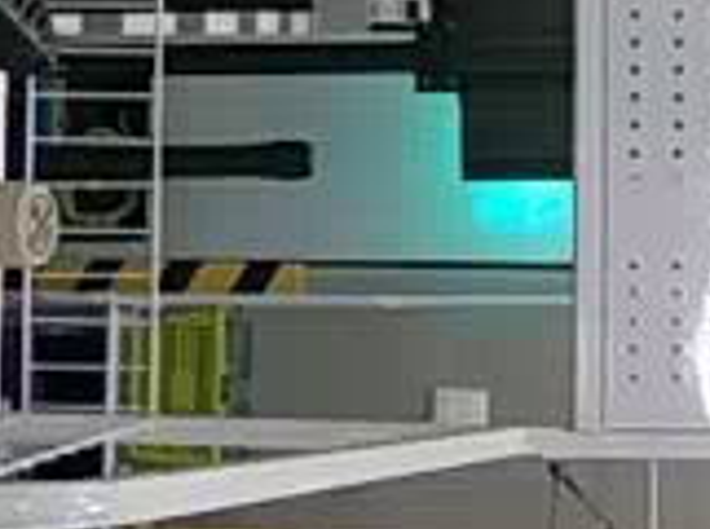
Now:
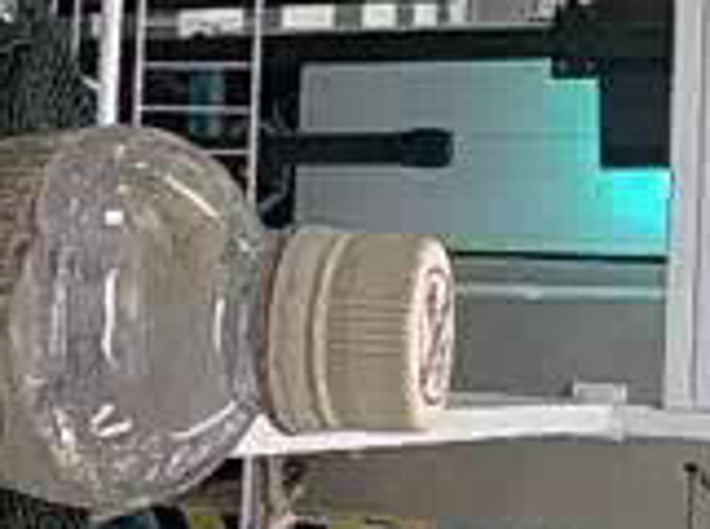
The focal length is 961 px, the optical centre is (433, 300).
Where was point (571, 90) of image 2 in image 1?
[432, 103]
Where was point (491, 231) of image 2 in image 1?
[351, 241]
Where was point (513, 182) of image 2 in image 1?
[371, 192]
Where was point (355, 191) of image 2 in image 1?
[214, 204]
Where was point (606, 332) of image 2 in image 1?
[466, 341]
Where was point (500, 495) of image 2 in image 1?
[366, 505]
